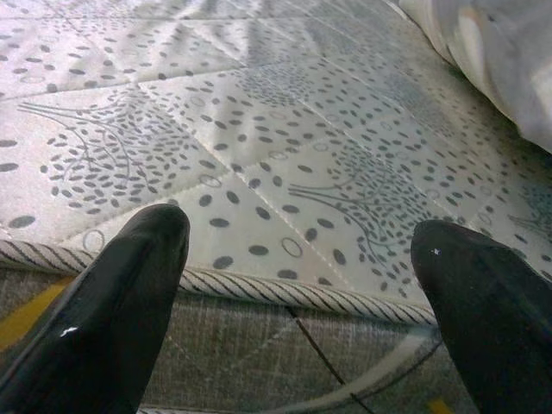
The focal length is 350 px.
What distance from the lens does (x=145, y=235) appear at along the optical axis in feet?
0.255

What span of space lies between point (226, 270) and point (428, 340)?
95mm

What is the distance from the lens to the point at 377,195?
0.210 meters

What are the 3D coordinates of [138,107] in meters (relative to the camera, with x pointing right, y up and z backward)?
(-0.086, 0.061, -0.211)

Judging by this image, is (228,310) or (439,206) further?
(439,206)

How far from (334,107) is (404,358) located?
19.1 centimetres

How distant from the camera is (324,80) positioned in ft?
1.023

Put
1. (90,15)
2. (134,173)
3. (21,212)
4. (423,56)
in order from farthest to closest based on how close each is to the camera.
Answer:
(423,56) > (90,15) > (134,173) > (21,212)

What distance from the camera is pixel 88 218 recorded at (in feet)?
0.482

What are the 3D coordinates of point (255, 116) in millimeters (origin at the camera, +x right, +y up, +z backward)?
(-17, 61, -236)

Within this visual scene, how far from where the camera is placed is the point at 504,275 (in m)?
0.067

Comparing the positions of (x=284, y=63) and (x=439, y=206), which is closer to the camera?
(x=439, y=206)

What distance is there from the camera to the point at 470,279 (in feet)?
0.239

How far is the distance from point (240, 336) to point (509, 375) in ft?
0.329

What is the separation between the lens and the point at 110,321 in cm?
5.8

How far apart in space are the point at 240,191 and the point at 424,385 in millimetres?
128

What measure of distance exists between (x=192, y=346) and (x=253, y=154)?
0.362 ft

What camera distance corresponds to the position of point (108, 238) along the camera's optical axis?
143mm

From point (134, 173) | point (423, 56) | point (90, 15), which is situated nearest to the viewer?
point (134, 173)

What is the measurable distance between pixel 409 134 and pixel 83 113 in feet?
0.758

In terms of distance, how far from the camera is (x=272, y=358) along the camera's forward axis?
0.146 m

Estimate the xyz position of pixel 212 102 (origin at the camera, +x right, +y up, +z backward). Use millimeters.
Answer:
(-46, 71, -236)

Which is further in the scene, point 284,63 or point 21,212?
point 284,63
